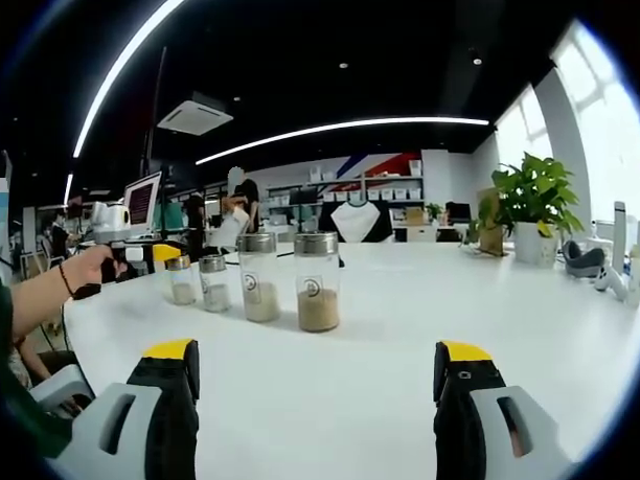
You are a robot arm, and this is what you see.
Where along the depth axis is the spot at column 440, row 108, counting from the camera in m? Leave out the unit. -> 2.75
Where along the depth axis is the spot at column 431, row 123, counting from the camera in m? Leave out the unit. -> 3.53
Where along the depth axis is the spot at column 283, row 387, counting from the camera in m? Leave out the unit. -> 0.16
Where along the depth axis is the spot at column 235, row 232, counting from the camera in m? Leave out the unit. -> 2.40
